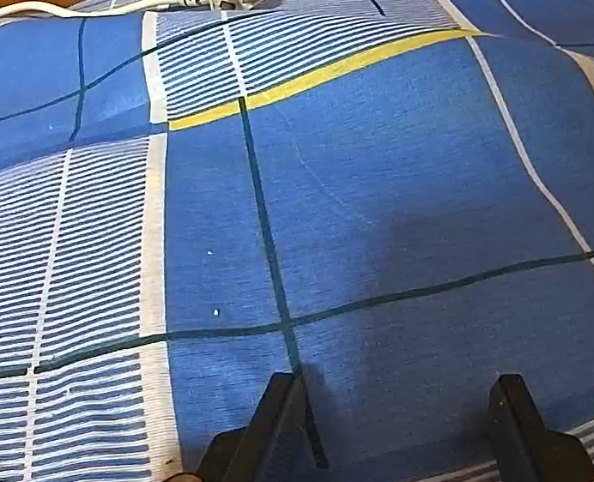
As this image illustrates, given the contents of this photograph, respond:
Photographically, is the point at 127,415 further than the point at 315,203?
No

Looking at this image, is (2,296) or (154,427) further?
(2,296)

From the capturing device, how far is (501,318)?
133mm

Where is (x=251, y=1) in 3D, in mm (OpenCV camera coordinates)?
(-31, -137, 282)

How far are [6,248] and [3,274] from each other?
0.013m

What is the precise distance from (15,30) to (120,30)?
0.106m

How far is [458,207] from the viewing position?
0.164 m

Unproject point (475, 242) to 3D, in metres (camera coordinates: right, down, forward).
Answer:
(0.054, 0.000, 0.154)

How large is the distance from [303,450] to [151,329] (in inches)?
2.18

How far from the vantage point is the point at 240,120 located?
209mm

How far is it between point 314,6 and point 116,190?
0.574ft

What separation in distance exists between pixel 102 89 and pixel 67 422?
16.6 cm

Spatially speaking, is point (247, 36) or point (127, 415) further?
point (247, 36)

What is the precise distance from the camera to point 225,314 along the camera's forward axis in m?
0.144

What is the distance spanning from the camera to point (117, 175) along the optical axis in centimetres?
19.4

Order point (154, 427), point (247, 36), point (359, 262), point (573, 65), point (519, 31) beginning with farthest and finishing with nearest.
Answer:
point (519, 31)
point (247, 36)
point (573, 65)
point (359, 262)
point (154, 427)

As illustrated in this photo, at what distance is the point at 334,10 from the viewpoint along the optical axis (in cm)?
28.4

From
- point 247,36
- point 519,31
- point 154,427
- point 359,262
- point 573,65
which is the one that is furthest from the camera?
point 519,31

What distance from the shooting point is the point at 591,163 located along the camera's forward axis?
0.554 feet

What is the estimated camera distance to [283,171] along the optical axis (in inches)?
7.27

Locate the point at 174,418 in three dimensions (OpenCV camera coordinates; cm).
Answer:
(-3.1, 4.3, 12.3)

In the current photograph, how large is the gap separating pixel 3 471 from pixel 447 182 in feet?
0.536

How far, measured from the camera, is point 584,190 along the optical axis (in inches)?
6.49
